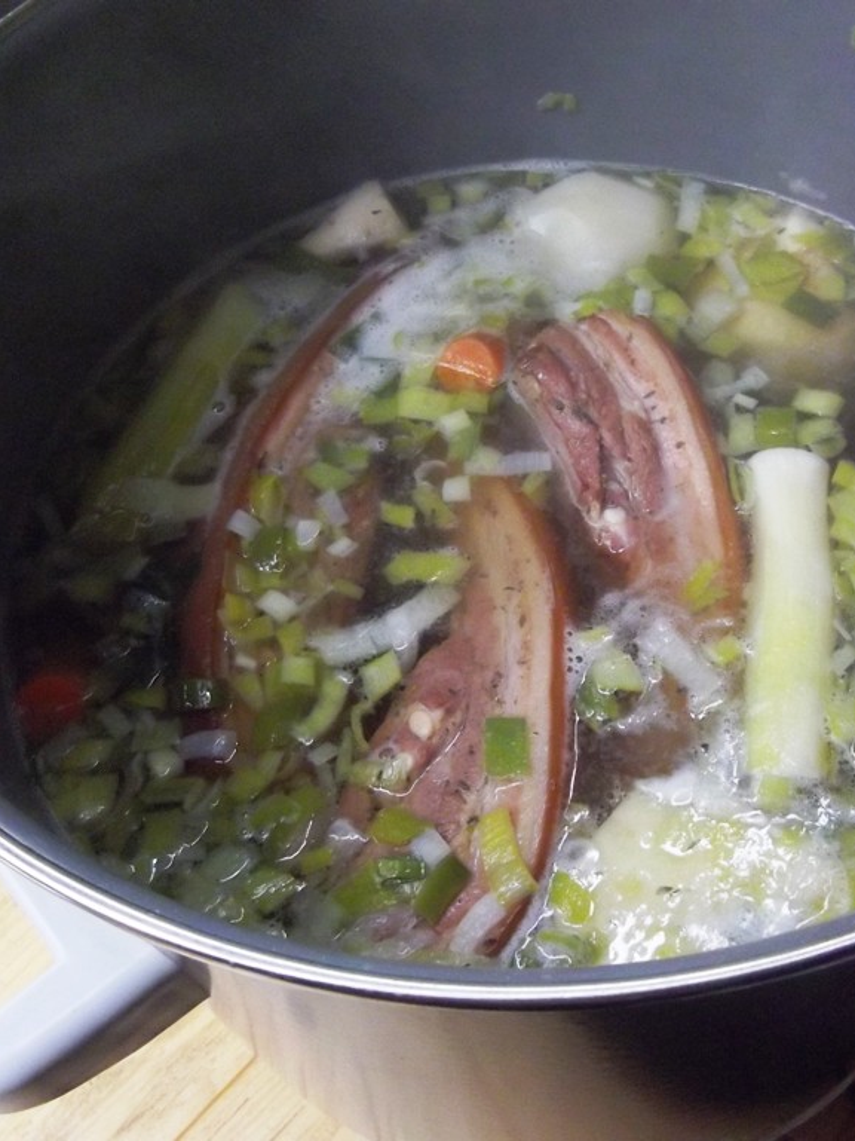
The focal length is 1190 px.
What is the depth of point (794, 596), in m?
0.303
